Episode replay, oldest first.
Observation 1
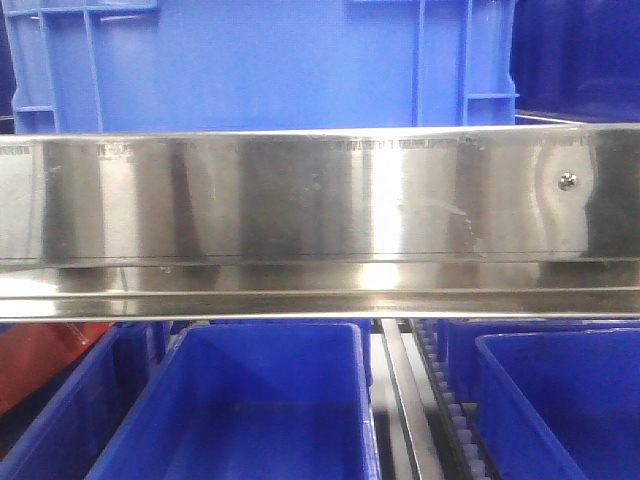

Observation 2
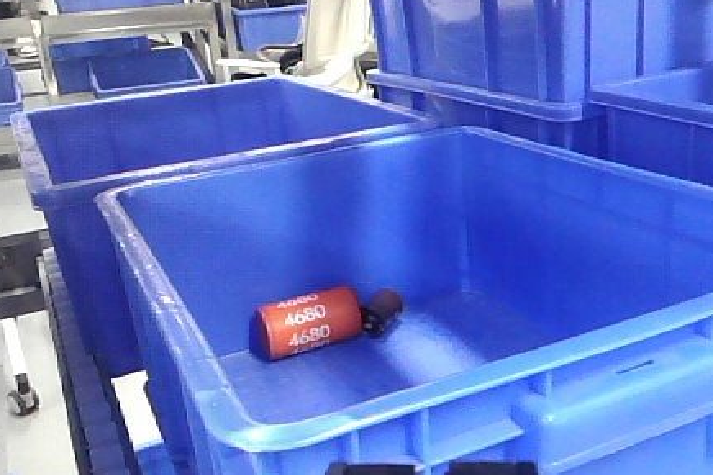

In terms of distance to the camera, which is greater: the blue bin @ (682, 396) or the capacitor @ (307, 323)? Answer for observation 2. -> The capacitor.
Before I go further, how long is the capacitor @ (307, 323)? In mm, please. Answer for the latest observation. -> 128 mm.
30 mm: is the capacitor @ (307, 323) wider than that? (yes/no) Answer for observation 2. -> Yes.
